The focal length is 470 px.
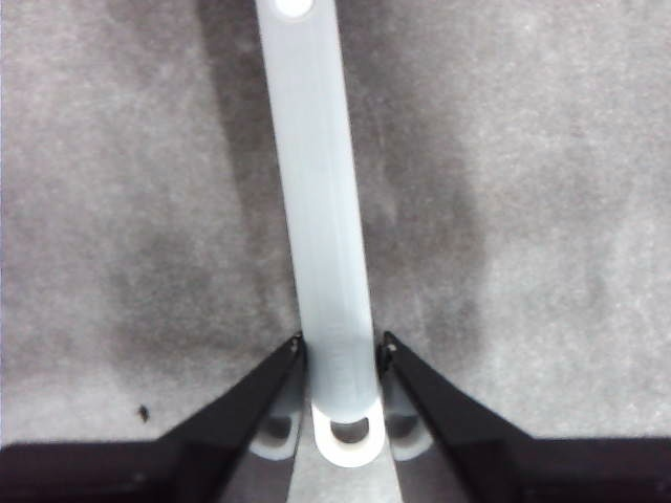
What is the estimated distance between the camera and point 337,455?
0.409 feet

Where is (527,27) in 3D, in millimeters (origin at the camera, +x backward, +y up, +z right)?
(-141, 66, 55)

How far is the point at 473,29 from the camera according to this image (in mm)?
139

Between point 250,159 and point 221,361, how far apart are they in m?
0.056

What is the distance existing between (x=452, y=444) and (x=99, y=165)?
109 mm

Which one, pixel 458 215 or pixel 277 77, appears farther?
pixel 458 215

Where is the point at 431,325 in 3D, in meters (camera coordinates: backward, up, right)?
(-0.138, -0.021, 0.026)

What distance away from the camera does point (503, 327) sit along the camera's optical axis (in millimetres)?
142

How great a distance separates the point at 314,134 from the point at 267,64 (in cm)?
1.9

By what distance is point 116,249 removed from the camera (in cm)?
12.6

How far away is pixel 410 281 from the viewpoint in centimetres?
13.7

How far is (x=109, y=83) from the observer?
126 mm

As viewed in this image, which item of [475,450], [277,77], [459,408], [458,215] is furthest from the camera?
[458,215]

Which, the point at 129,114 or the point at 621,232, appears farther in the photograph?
the point at 621,232

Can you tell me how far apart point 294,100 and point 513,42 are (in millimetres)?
74

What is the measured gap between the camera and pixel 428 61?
0.451 ft

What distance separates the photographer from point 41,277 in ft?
0.406

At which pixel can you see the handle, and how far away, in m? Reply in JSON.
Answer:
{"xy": [320, 210], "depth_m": 0.113}
